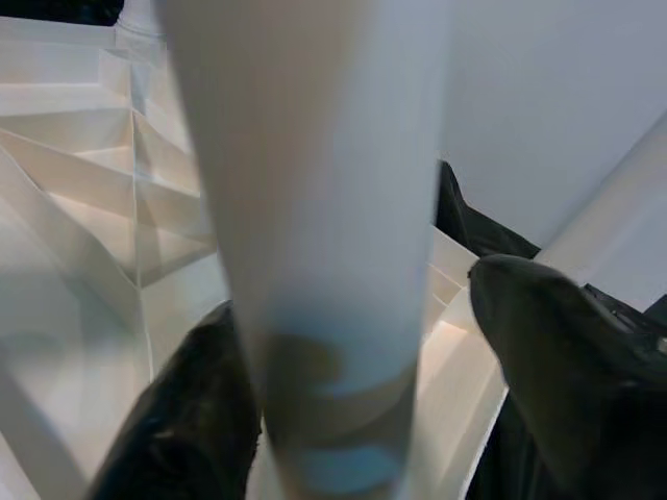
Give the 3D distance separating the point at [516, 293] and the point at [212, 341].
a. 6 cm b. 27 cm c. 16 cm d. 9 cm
a. 6 cm
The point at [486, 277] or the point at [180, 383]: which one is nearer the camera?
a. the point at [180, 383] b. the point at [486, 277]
a. the point at [180, 383]
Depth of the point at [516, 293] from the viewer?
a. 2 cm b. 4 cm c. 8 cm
c. 8 cm
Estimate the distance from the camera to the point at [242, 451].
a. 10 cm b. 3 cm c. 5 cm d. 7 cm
d. 7 cm
